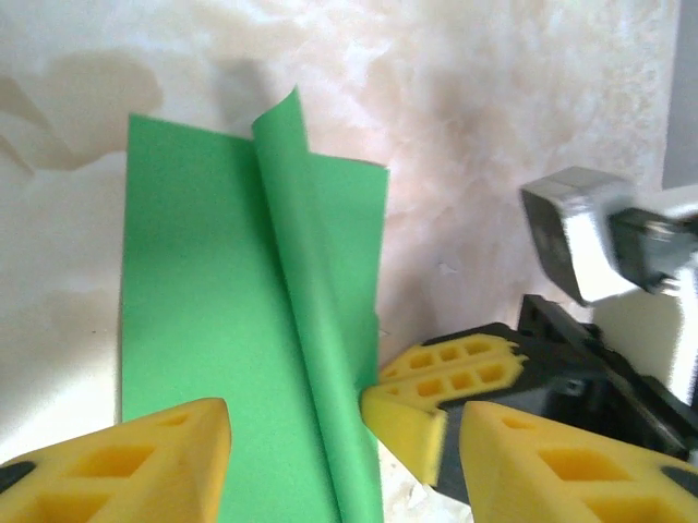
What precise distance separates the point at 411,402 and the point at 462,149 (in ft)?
0.41

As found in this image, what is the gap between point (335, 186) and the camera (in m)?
0.16

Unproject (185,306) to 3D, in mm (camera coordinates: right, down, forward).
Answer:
(-45, 12, 124)

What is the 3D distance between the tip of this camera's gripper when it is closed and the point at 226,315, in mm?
57

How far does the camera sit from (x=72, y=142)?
10.0 centimetres

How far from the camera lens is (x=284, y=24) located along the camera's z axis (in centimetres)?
13.5

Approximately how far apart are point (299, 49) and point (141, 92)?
0.181 ft

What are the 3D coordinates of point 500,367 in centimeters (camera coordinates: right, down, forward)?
(5.9, 3.8, 16.0)

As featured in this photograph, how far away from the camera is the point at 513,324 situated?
0.27 m

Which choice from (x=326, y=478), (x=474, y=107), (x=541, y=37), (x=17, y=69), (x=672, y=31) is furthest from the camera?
(x=672, y=31)

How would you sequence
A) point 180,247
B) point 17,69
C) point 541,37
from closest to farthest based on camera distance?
point 17,69, point 180,247, point 541,37

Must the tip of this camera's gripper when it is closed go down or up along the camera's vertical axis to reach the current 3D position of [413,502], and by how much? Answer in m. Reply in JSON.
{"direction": "down", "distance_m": 0.086}

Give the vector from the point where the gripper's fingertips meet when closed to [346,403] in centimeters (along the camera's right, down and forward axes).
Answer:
(0.1, 1.4, 5.6)

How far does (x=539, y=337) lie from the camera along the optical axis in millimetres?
188

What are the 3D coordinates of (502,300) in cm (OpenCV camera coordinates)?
(9.6, 2.1, 25.6)

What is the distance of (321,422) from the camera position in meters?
0.15

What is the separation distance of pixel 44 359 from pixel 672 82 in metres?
0.66

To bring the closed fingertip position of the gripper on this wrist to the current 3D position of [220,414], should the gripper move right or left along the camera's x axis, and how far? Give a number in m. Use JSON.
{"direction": "left", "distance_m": 0.026}

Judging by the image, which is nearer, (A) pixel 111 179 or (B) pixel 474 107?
(A) pixel 111 179

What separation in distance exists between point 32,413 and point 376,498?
5.03 inches

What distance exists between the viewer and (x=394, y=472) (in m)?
0.20

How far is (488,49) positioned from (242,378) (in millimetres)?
196

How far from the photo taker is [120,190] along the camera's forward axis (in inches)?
4.27

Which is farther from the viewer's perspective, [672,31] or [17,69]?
[672,31]

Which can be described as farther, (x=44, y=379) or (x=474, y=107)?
(x=474, y=107)

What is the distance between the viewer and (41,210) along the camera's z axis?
9.8 cm

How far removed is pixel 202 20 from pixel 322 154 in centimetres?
5.4
